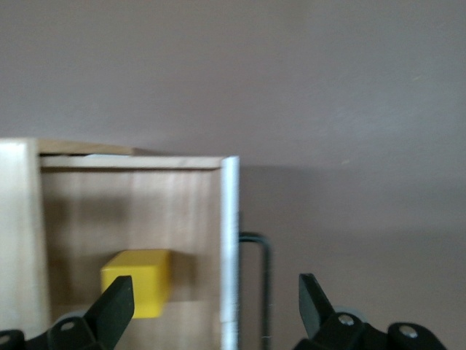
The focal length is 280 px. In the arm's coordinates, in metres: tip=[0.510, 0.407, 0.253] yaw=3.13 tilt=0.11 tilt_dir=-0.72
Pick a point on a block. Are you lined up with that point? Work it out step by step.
Block: at (139, 280)
Spot straight below the gripper: (227, 244)
Error right in the image ≈ -0.082 m
Error up in the image ≈ -0.036 m
Image right, in the arm's axes = (cos(yaw), sin(yaw)) = (cos(3.13), sin(3.13)) = (-1.000, 0.012)
Image up, in the arm's axes = (-sin(yaw), cos(yaw)) = (-0.012, -1.000)
Move = error right × image right + error up × image up = -0.082 × (-1.000, 0.012) + (-0.036) × (-0.012, -1.000) = (0.082, 0.035) m
New position = tip + move = (0.510, 0.407) + (0.082, 0.035) = (0.592, 0.442) m
Distance to move = √(0.082² + 0.035²) = 0.089 m
Lined up (within 0.02 m)? 0.089 ≥ 0.02, so no
